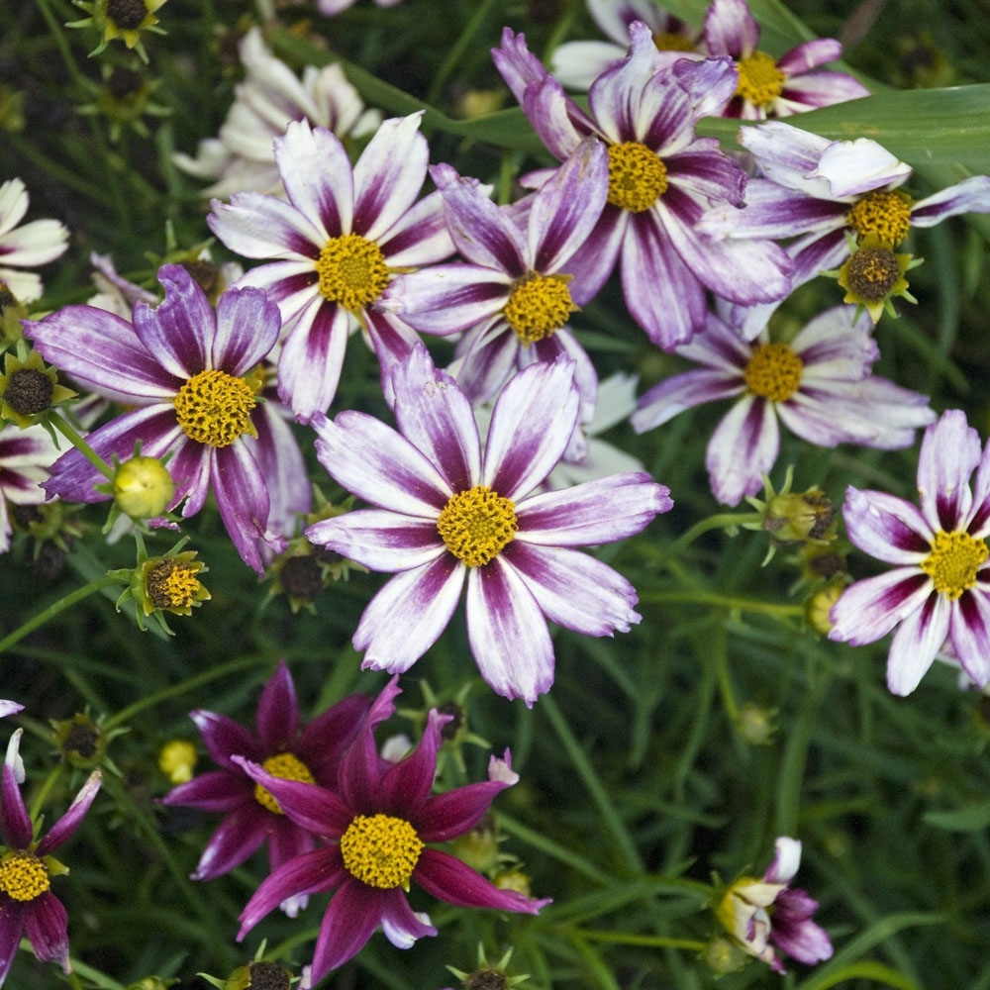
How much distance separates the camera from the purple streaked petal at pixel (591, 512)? Approximately 25.8 cm
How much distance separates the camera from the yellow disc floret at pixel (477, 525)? Approximately 26.0 cm
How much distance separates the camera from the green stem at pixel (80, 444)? Approximately 24.4 cm
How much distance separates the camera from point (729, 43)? Approximately 29.4 cm
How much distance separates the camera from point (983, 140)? Approximately 28.0 cm
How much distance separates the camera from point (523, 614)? Approximately 25.9 cm
